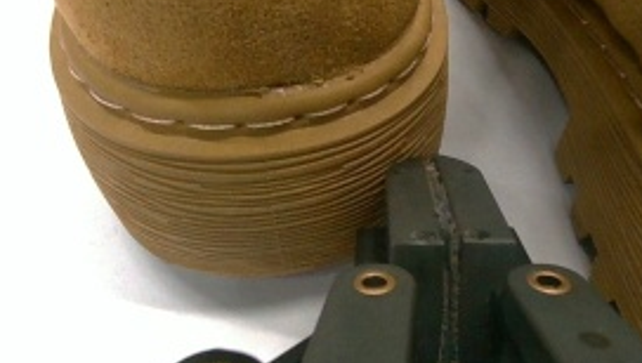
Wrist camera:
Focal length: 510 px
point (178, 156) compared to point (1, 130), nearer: point (178, 156)
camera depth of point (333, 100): 3 in
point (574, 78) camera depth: 5 in
